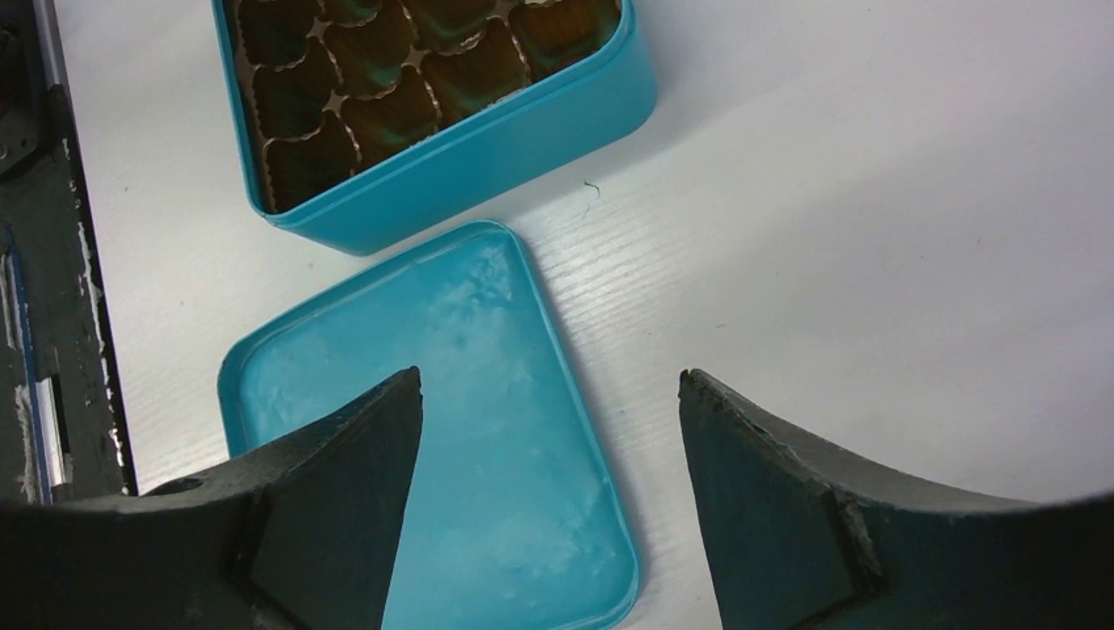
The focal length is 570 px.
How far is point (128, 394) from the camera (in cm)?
33.5
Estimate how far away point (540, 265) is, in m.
0.264
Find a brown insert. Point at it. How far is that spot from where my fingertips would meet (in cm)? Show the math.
Where the fingertips would meet: at (548, 381), depth ~ 15.0 cm
Brown insert: at (369, 46), depth ~ 27.0 cm
Forward = object depth - fingertip depth = 27.0 - 15.0 = 12.0 cm
Right of the fingertips ~ -8.7 cm
Down from the fingertips ~ -14.6 cm
Total distance = sqrt(forward**2 + right**2 + down**2) = sqrt(12.0**2 + (-8.7)**2 + (-14.6)**2) = 20.8 cm
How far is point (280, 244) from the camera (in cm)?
31.6
